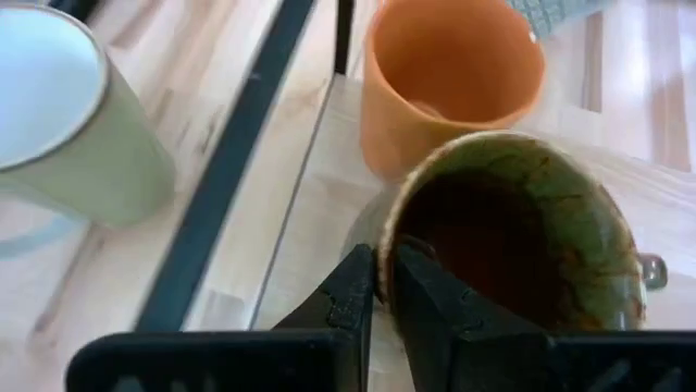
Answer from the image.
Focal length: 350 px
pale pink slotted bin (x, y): not in frame
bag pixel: bag not found
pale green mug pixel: (x=60, y=120)
